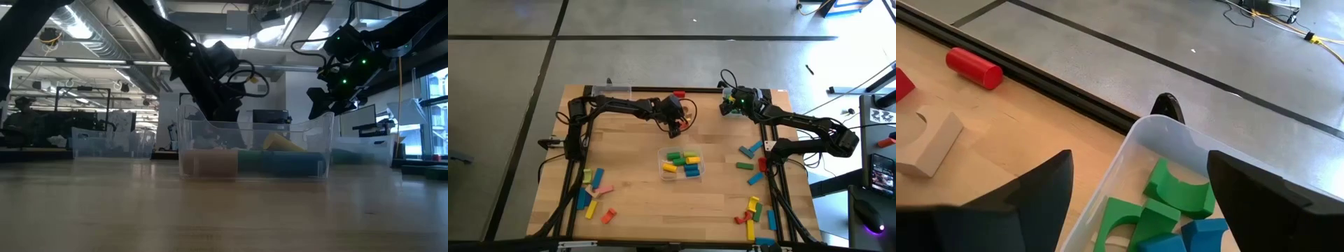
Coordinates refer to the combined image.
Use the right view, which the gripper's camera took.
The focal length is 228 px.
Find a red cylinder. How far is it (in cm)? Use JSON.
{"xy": [973, 68], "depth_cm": 26.8}
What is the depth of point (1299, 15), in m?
2.451
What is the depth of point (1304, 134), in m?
1.496
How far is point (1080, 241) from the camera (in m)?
0.187
